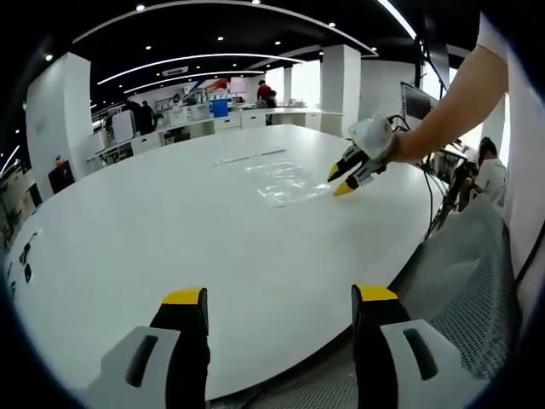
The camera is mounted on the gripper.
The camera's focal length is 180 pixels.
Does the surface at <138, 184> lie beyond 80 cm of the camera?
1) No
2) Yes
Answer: 1)
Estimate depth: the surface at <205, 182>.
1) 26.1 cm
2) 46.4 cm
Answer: 2)
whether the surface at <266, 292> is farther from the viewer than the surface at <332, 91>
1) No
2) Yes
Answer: 1)
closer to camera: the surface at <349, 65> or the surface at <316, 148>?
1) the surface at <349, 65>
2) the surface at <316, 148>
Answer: 2)
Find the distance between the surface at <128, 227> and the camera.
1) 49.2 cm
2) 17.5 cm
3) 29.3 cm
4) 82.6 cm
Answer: 3)
